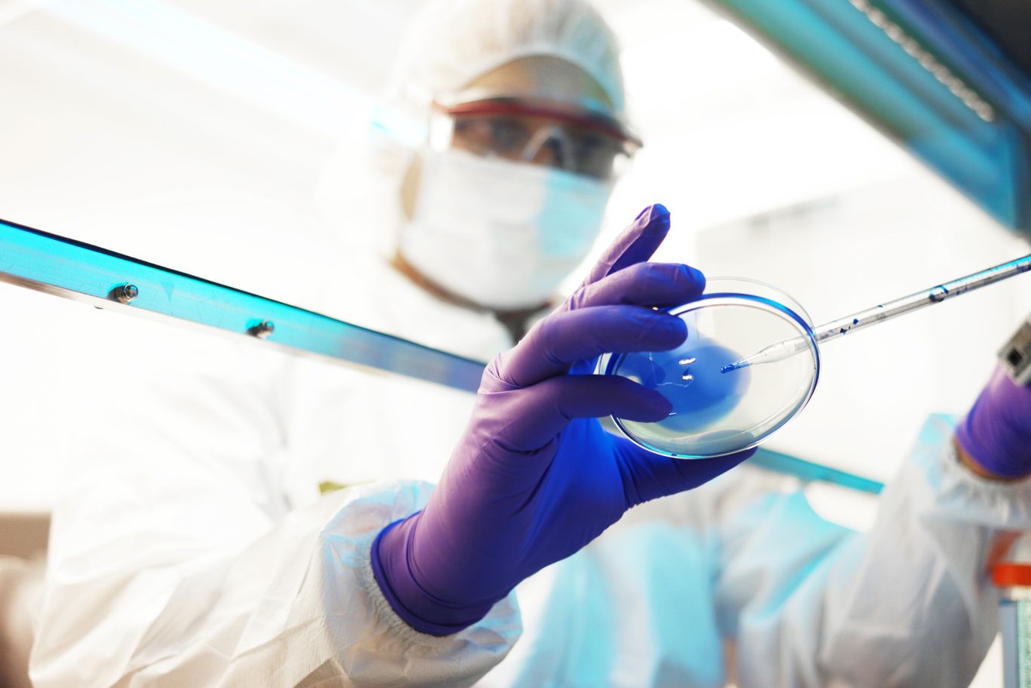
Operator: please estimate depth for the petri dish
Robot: 372 mm from the camera.
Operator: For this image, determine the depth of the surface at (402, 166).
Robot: 664 mm, roughly.
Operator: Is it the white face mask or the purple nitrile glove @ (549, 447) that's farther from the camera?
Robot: My answer is the white face mask.
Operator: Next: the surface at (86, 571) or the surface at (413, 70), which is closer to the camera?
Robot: It looks like the surface at (86, 571) is nearer.
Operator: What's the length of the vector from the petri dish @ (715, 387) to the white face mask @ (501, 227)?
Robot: My estimate is 309 mm.
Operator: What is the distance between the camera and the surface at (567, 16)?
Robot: 677 mm or so.
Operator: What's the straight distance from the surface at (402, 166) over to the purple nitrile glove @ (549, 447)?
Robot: Just about 331 mm.
